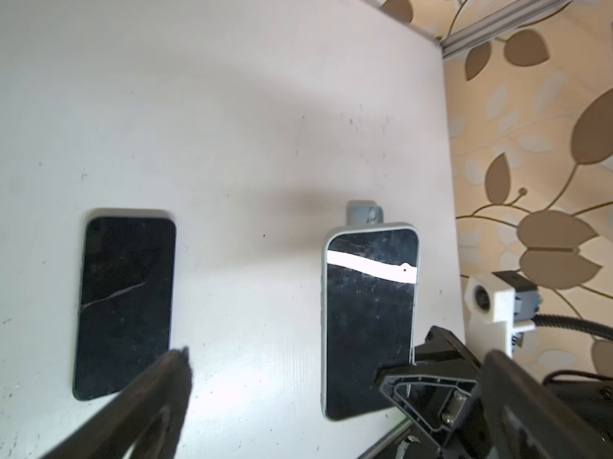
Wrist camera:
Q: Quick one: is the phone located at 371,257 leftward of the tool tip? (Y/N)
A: N
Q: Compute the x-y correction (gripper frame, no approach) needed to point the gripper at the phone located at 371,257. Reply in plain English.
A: To center the phone located at 371,257 on the tool axis, the gripper moves 27 millimetres right and 51 millimetres down.
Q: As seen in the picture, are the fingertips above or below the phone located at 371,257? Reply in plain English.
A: The fingertips appear below the phone located at 371,257 in the picture.
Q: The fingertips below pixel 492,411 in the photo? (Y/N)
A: N.
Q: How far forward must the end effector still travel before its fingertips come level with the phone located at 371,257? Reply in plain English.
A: To be level with the phone located at 371,257, the gripper must still advance 120 millimetres.
